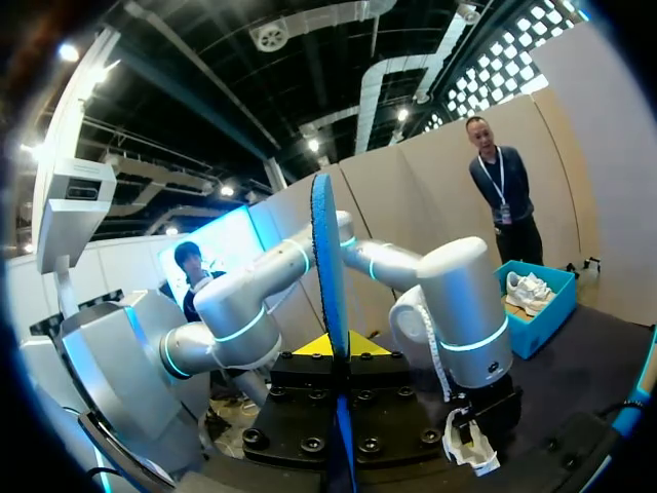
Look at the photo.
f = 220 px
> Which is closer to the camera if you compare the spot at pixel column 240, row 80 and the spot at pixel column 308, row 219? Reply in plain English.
That's the spot at pixel column 308, row 219.
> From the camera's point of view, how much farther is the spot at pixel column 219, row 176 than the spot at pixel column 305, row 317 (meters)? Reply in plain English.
Close to 2.68 m.
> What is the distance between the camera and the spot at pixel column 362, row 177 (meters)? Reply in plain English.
About 1.90 m.
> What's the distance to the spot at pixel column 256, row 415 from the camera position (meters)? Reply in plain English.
1.58 m, roughly.
